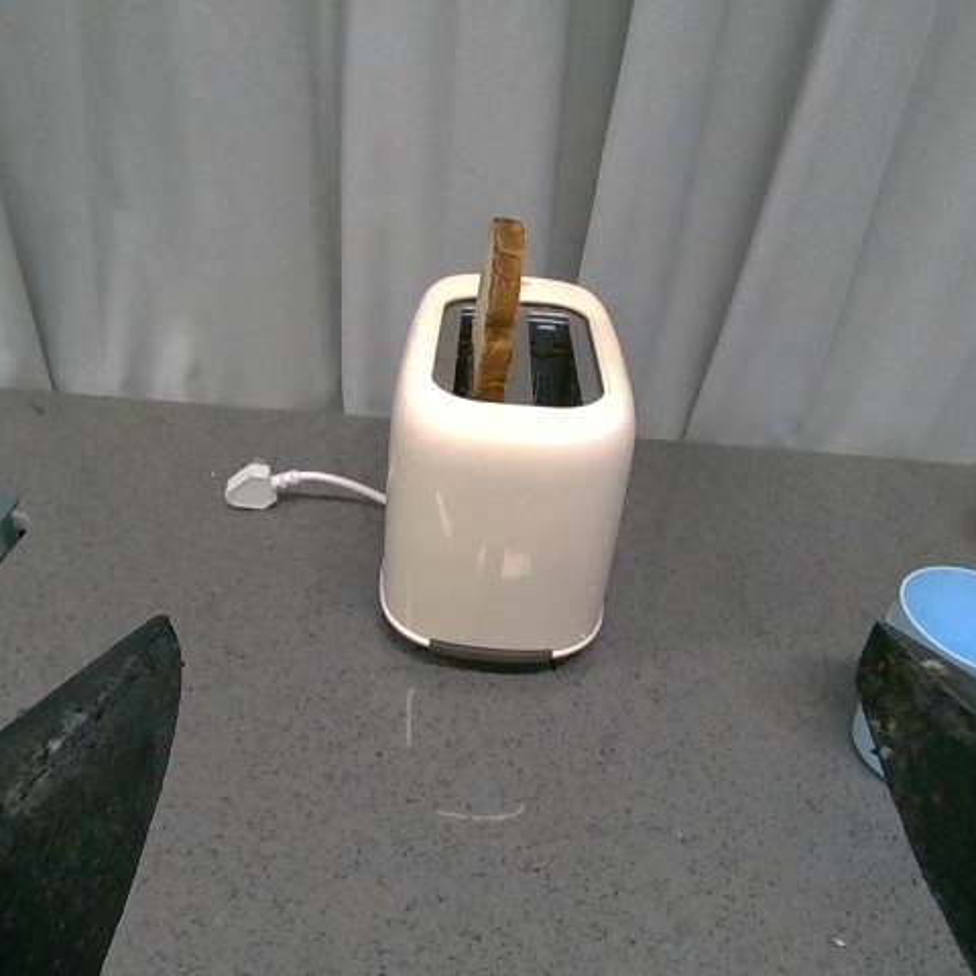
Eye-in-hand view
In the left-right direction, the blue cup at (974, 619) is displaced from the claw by 27.5 cm right.
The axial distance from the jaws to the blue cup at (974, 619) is 25.9 cm.
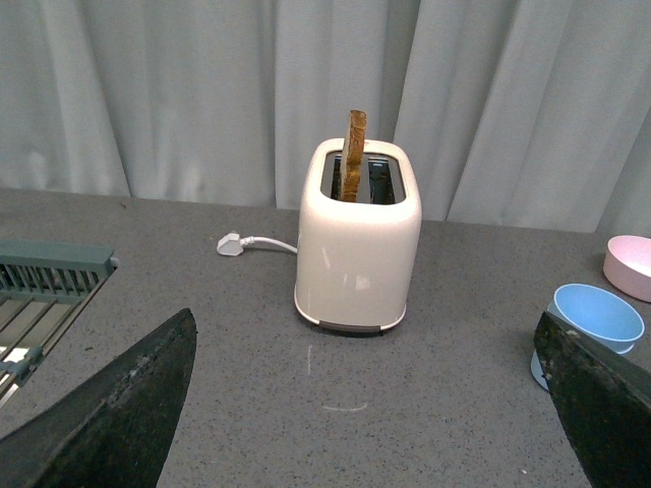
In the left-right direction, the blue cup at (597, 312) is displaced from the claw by 27.8 cm right.
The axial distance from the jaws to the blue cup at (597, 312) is 25.6 cm.
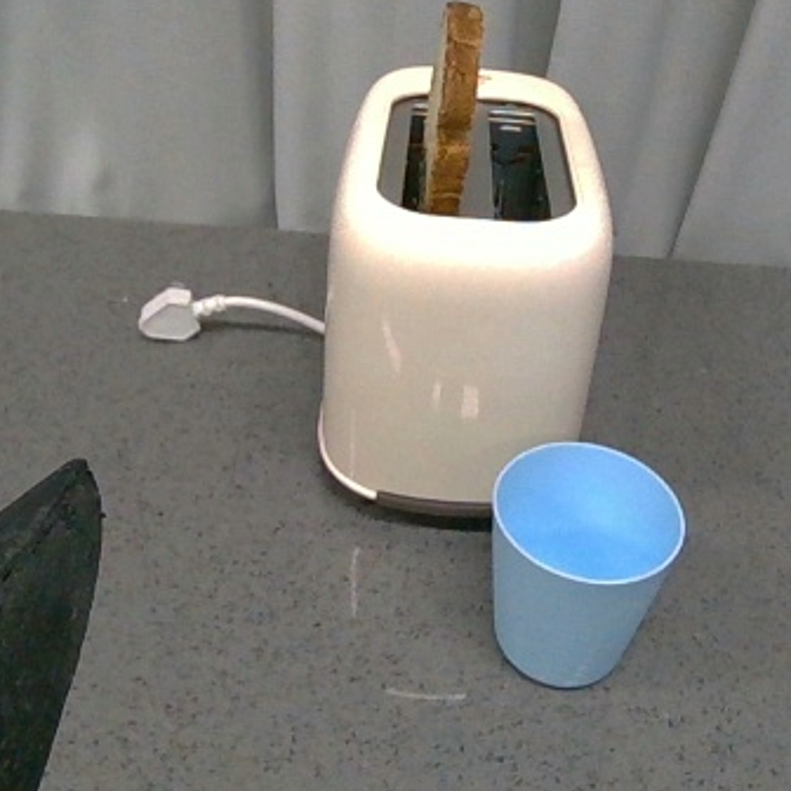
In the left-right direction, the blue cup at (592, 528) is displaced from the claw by 7.8 cm right.
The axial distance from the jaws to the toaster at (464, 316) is 27.5 cm.
